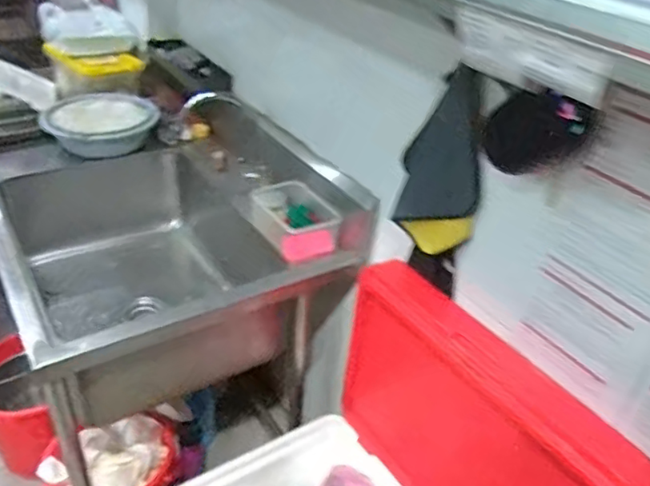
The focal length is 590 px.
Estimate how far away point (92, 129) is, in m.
1.685
